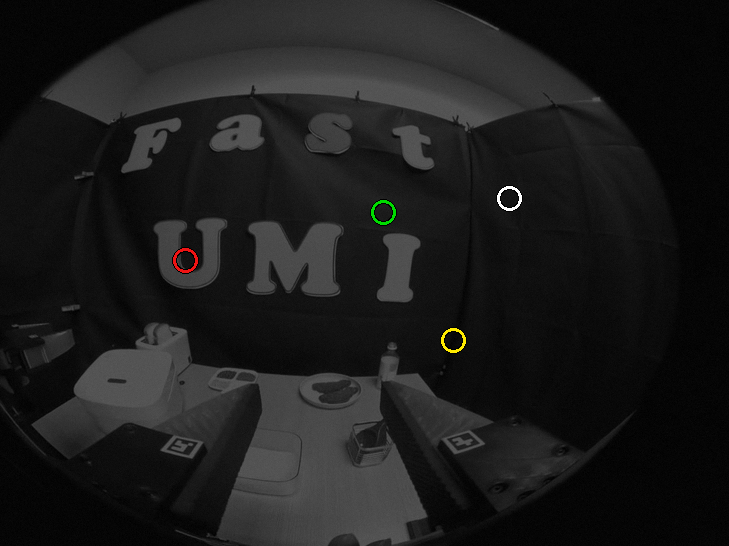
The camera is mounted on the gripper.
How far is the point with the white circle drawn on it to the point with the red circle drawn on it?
Around 133.0 cm.
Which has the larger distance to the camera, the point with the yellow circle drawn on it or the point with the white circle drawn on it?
The point with the yellow circle drawn on it.
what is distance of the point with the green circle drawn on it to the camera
Around 92.3 cm.
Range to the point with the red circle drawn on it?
Around 74.0 cm.
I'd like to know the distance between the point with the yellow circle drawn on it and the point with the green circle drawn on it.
Around 70.7 cm.
